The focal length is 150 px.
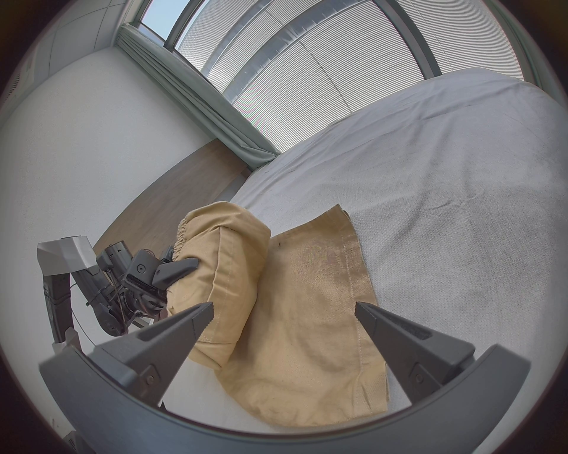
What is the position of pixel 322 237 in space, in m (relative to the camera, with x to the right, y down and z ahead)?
(0.057, 0.014, 0.220)

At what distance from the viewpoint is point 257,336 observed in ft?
0.572

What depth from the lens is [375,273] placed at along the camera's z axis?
0.143 meters

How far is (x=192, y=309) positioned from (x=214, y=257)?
7.7 centimetres

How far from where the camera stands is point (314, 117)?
96.4 centimetres

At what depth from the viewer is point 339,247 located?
7.48 inches

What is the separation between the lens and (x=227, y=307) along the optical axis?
0.458ft

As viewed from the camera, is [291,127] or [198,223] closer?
[198,223]

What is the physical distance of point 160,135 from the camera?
871 millimetres

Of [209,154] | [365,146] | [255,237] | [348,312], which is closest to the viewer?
[348,312]

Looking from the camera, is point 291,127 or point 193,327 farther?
point 291,127

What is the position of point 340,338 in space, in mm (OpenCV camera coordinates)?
(55, 106, 122)

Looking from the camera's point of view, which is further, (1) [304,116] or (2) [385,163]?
(1) [304,116]

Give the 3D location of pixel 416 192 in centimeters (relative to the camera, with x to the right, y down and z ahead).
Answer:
(17.8, -4.7, 16.1)

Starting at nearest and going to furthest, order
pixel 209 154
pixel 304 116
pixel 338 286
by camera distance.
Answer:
1. pixel 338 286
2. pixel 304 116
3. pixel 209 154

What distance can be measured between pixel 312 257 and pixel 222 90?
58.63 inches

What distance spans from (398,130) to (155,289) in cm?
56.8

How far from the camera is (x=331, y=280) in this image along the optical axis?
0.571 ft

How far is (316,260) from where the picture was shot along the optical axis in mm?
207

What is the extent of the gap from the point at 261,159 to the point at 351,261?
122.6cm

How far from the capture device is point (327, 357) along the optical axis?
114mm

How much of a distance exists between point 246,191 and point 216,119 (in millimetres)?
722

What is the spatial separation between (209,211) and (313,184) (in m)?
0.278
